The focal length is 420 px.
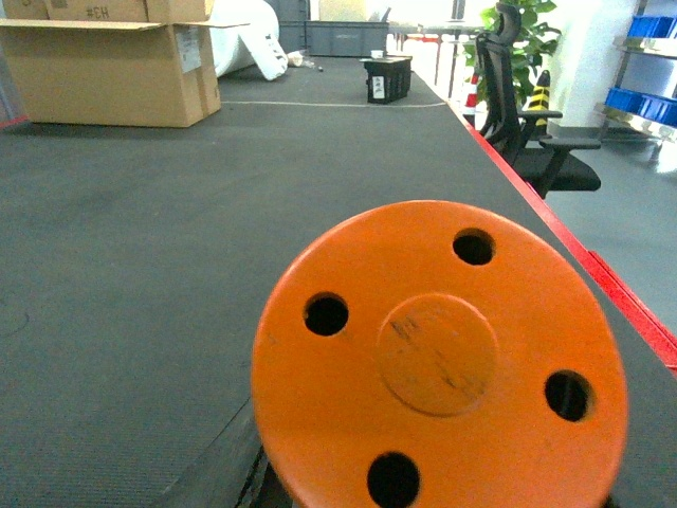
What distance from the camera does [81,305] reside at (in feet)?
1.530

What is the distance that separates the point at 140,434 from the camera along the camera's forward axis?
330 millimetres

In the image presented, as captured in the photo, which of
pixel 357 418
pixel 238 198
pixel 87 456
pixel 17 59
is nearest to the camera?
pixel 357 418

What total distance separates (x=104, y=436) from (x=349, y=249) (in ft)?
1.120

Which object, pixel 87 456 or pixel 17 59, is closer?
pixel 87 456

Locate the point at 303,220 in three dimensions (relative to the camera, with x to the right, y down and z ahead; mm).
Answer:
(-68, -67, 666)

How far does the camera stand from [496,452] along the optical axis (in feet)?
0.218

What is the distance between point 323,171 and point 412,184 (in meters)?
0.183

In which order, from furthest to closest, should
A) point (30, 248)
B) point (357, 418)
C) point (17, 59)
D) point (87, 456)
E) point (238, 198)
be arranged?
point (17, 59), point (238, 198), point (30, 248), point (87, 456), point (357, 418)

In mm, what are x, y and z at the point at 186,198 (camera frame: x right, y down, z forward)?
(-276, -113, 733)

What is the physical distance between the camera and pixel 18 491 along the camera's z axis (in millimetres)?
292

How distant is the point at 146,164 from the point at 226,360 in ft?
2.127

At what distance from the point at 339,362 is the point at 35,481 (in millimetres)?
341

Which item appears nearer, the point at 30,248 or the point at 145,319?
the point at 145,319

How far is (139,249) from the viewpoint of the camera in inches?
22.69

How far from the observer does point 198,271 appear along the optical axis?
529mm

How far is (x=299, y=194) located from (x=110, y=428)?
507 mm

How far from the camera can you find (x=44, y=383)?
37.1cm

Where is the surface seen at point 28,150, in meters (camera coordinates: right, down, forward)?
(-0.721, -0.257, 0.957)

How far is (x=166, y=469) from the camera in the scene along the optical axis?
0.307 metres

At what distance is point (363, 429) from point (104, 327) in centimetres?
44.6

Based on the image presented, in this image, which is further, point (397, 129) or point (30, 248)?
point (397, 129)

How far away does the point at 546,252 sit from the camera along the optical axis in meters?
0.078
